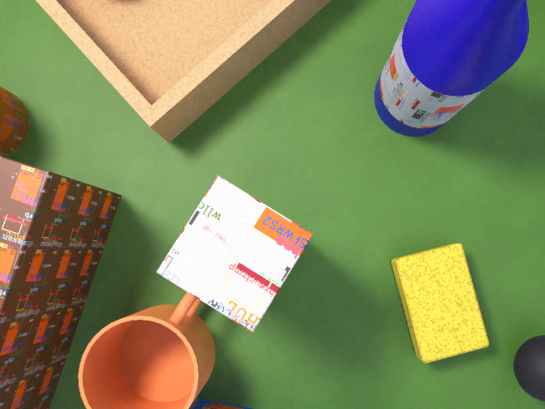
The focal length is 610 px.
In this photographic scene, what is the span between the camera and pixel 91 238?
1.727ft

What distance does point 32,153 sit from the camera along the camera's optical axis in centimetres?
57.8

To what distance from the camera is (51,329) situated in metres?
0.501

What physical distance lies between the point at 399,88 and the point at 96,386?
334 millimetres

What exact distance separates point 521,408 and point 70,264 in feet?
1.365

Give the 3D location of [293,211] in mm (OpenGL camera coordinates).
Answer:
(20, -6, -565)

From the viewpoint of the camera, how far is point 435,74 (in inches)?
15.30

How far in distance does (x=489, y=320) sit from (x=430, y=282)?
0.269 feet

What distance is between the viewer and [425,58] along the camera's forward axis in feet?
1.256

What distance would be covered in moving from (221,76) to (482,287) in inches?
11.99

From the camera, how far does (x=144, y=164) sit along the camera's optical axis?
22.59 inches

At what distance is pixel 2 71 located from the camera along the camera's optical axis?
0.586 m

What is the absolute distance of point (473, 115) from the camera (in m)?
0.566

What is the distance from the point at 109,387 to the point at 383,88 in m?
0.341

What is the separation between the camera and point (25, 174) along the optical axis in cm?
40.7

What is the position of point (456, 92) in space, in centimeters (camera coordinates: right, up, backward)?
(12.6, 7.6, -40.9)

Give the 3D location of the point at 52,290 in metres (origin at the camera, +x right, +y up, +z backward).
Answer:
(-0.169, -0.066, -0.476)

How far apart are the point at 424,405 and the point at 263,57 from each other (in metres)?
0.354
